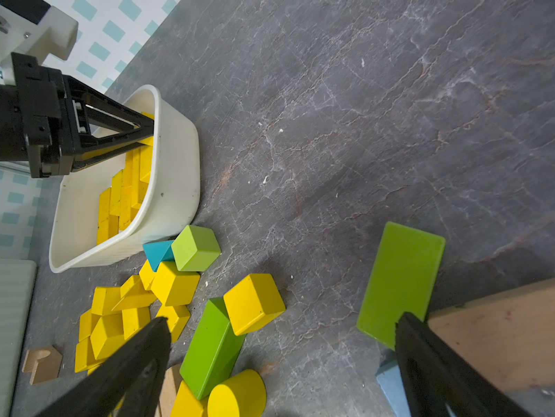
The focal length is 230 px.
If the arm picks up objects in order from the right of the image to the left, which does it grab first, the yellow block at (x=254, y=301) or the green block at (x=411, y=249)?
The green block.
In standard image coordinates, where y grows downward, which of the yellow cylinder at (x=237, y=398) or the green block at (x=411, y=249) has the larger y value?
The yellow cylinder.
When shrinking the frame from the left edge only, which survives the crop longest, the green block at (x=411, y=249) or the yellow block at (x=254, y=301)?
The green block.
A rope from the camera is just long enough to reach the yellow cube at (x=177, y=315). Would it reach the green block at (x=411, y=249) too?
Yes.
